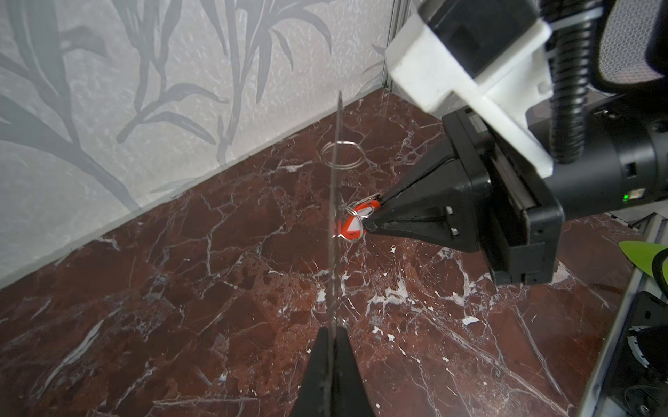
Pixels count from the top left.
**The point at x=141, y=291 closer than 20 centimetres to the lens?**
no

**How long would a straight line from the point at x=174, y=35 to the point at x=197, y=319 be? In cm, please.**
44.7 centimetres

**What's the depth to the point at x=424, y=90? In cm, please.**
10.0 centimetres

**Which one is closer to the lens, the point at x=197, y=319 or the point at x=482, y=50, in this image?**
the point at x=482, y=50

